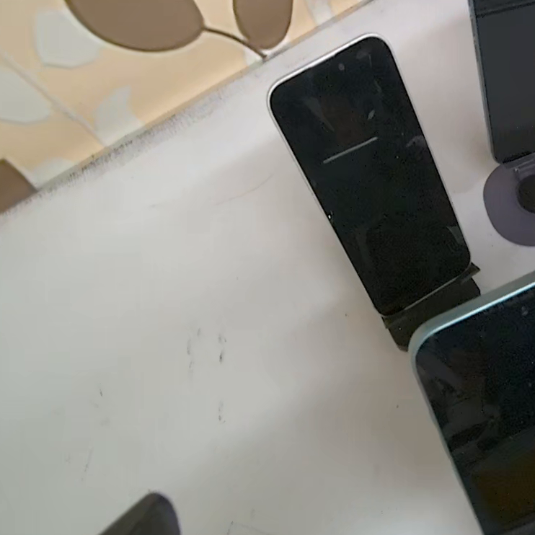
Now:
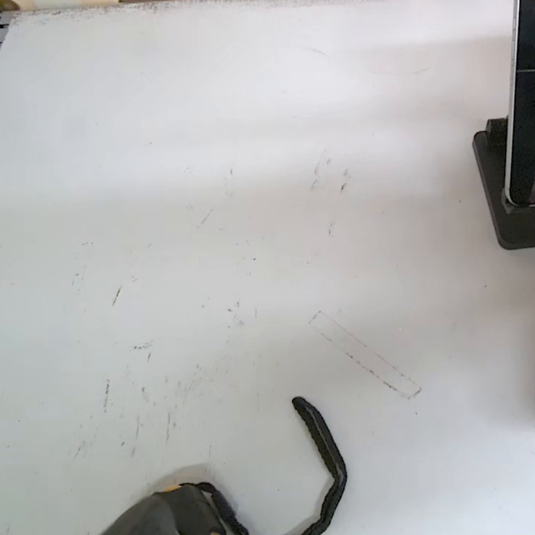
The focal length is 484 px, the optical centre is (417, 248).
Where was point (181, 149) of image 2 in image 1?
[44, 390]
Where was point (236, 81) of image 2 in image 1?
[82, 280]
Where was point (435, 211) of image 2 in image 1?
[323, 340]
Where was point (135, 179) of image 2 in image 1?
[4, 450]
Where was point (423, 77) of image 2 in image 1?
[272, 185]
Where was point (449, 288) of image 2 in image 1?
[359, 427]
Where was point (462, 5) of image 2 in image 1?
hidden
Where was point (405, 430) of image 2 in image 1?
out of view
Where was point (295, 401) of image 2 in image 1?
out of view
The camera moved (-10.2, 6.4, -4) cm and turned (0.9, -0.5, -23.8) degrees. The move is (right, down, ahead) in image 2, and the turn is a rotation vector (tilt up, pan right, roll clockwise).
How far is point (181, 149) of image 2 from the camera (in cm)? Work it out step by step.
In image 1: (44, 390)
Lens distortion: small, but non-square pixels can throw off triangulation
Depth by eye ≈ 42.0 cm
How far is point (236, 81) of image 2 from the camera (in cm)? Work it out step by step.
In image 1: (82, 280)
Lens distortion: small, but non-square pixels can throw off triangulation
Depth by eye ≈ 46.6 cm
